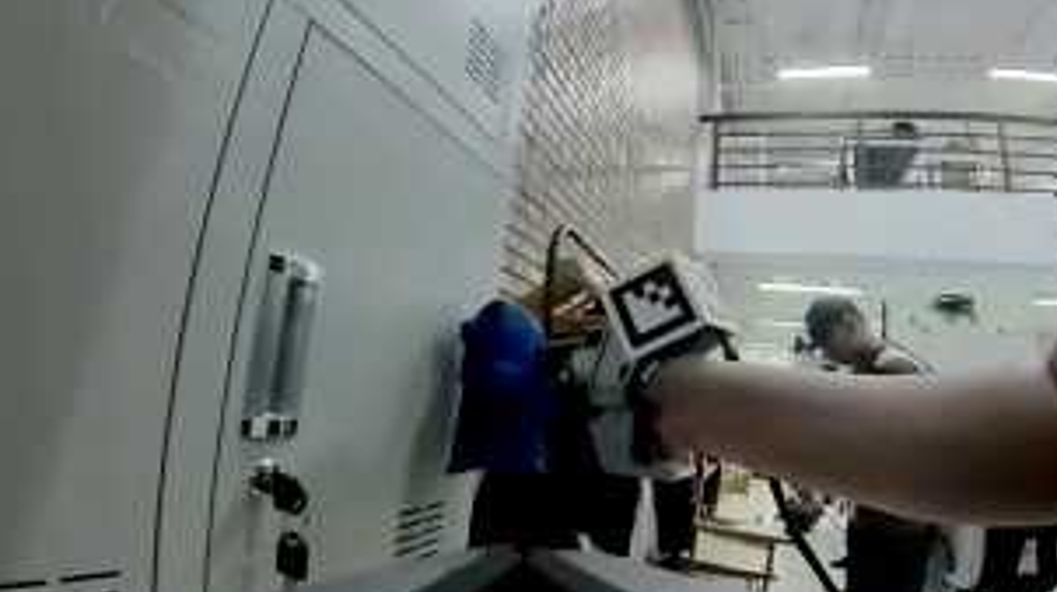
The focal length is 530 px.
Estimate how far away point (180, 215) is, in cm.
23.0
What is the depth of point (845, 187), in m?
4.146
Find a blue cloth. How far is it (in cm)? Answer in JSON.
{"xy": [502, 432], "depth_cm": 42.7}
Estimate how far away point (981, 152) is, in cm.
374.8
